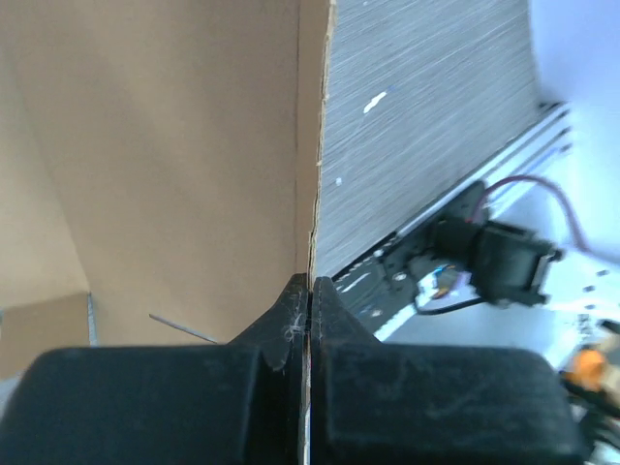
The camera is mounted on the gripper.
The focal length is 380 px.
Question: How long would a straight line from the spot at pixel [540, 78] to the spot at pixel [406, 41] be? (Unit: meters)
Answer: Roughly 0.276 m.

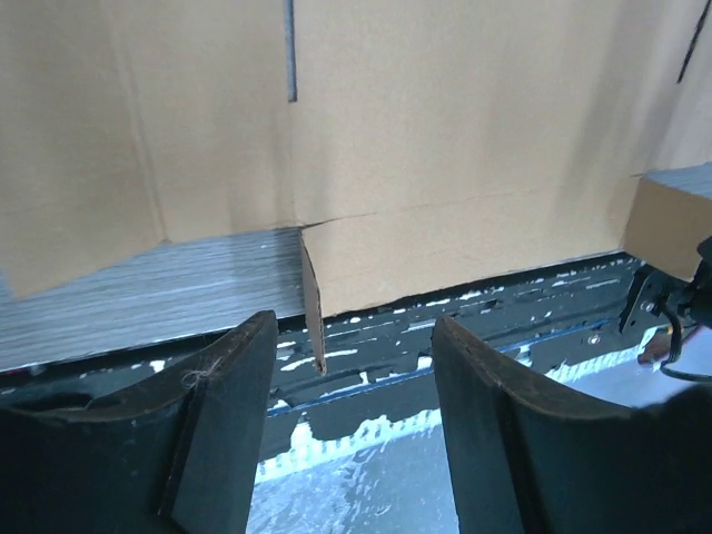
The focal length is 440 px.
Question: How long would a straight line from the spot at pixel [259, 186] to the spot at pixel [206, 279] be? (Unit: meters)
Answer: Roughly 0.055 m.

